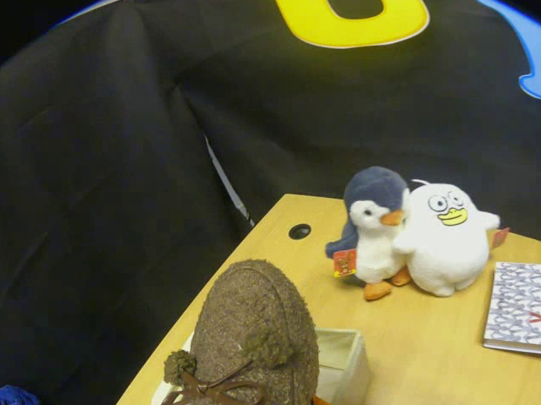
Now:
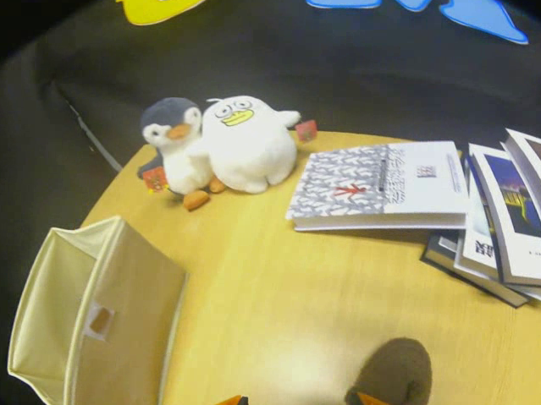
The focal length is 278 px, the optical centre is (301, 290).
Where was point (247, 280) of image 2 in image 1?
[439, 391]
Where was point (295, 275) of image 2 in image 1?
[482, 390]
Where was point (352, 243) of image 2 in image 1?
[527, 363]
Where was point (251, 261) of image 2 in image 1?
[443, 372]
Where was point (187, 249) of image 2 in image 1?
[371, 346]
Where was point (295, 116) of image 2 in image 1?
[496, 221]
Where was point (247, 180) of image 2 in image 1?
[442, 285]
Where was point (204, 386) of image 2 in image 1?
out of view
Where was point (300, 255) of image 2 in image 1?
[487, 371]
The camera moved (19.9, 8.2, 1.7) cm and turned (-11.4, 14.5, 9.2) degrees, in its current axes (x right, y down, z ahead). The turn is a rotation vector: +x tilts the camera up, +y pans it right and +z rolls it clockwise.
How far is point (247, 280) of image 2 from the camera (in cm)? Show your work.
Match in image 1: (439, 391)
Lens distortion: too large to triangulate
Depth ≈ 39.1 cm
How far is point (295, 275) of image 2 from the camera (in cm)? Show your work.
Match in image 1: (482, 390)
Lens distortion: too large to triangulate
Depth ≈ 38.2 cm
